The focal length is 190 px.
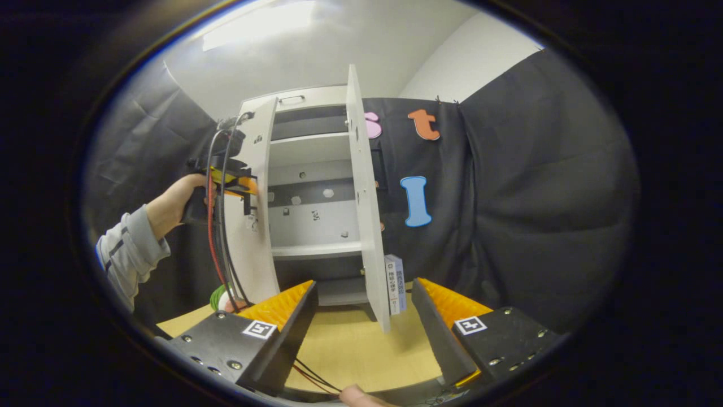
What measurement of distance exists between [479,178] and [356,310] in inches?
40.92

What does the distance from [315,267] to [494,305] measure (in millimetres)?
1109

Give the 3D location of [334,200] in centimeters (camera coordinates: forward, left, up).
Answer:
(85.9, 13.7, 4.1)

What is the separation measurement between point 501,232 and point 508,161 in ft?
1.414

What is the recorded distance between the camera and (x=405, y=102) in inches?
40.47

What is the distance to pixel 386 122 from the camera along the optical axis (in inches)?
38.98

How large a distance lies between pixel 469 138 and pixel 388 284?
1.085 m

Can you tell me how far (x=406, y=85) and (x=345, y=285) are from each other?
8.864 ft

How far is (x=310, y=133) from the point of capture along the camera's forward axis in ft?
2.672

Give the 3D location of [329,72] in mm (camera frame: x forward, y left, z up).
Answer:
(1601, 406, 1880)

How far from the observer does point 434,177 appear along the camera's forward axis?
0.958 meters

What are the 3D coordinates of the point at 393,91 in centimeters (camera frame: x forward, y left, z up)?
(218.0, -46.3, 198.2)

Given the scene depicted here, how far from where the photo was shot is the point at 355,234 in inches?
33.47

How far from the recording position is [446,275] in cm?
96.7

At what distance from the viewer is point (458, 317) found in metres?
0.081

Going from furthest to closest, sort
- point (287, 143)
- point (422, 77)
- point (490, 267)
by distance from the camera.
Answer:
point (422, 77)
point (490, 267)
point (287, 143)

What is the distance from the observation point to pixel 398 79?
6.163 ft

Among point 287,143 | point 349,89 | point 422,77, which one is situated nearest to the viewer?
point 349,89

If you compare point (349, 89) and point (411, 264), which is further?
point (411, 264)

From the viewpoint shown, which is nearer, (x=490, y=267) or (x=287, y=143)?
(x=287, y=143)

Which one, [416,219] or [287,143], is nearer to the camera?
[287,143]

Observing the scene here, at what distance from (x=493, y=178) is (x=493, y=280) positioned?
0.673 m

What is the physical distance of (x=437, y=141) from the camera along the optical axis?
0.989 meters
